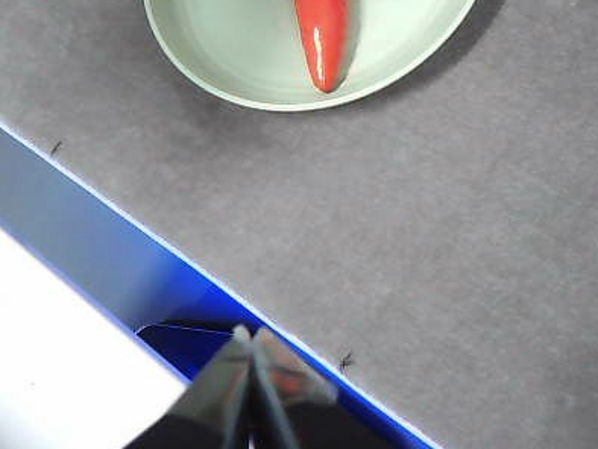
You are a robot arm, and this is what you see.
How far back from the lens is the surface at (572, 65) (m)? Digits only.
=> 0.359
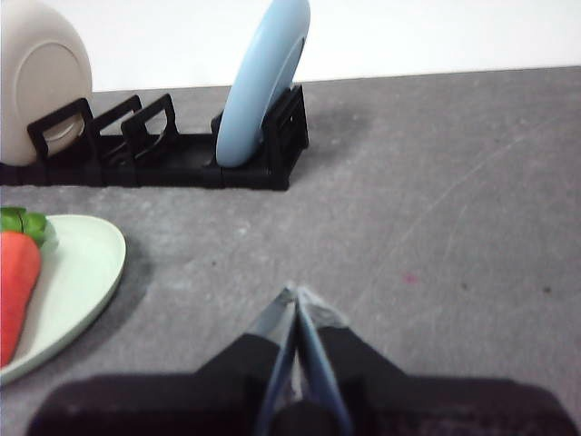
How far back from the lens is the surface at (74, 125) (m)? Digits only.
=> 0.538
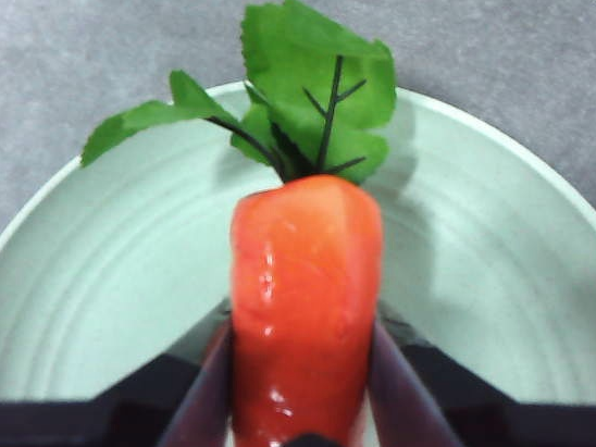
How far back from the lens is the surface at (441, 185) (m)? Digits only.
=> 0.152
